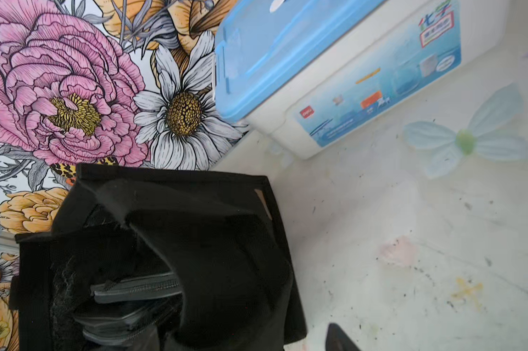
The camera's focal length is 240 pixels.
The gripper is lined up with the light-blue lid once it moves 3.2cm to the right and 11.6cm up.
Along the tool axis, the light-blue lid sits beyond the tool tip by 27.8cm.
